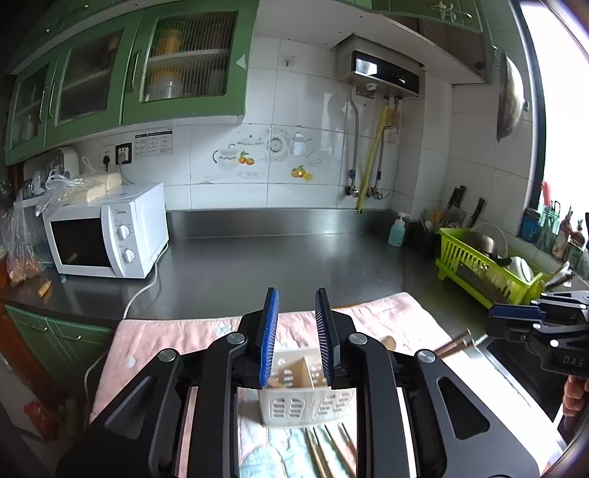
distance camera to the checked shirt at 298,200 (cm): no checked shirt in view
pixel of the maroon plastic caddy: not in this picture
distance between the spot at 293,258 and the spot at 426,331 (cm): 51.3
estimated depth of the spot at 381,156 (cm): 98.7
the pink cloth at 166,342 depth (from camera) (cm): 38.1
